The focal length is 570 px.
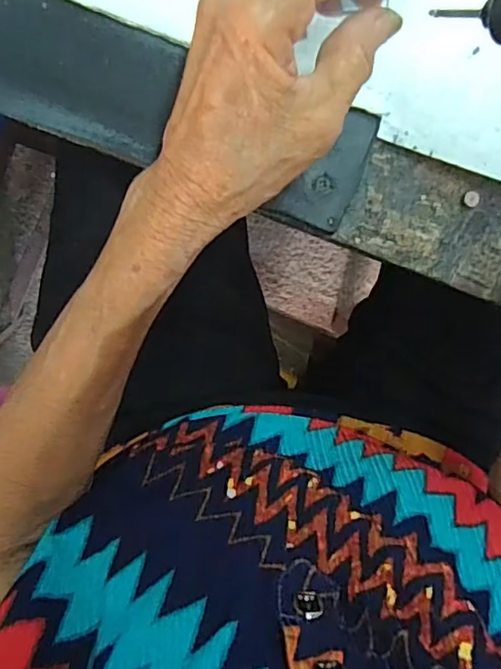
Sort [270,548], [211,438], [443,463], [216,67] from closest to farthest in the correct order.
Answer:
1. [216,67]
2. [270,548]
3. [211,438]
4. [443,463]

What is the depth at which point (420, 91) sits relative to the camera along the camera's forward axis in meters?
0.263

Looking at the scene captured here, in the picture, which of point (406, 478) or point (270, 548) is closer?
point (270, 548)

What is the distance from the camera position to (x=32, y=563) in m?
0.242

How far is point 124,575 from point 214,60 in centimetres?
20.5

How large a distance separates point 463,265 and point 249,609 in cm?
18.5

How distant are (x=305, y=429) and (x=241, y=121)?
0.190m

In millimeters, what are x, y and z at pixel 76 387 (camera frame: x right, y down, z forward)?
(-72, 21, 235)

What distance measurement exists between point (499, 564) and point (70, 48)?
28.6 cm

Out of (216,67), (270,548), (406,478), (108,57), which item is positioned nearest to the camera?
(216,67)

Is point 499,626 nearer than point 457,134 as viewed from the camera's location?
Yes

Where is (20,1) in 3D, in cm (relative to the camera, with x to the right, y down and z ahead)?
(-9.4, -13.7, 21.7)

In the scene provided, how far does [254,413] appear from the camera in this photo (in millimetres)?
335

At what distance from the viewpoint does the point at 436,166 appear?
0.274 m

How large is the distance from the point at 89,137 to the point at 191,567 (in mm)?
183

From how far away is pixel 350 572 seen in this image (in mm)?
249

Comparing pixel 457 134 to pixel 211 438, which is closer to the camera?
pixel 457 134

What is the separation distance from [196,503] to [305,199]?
5.84 inches

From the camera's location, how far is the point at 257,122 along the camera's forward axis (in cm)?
18.8

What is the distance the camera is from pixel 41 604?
0.741 ft

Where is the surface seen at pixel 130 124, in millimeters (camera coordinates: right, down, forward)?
(-52, -91, 235)

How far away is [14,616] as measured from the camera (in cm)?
21.5

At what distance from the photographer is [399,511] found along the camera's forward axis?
0.266m
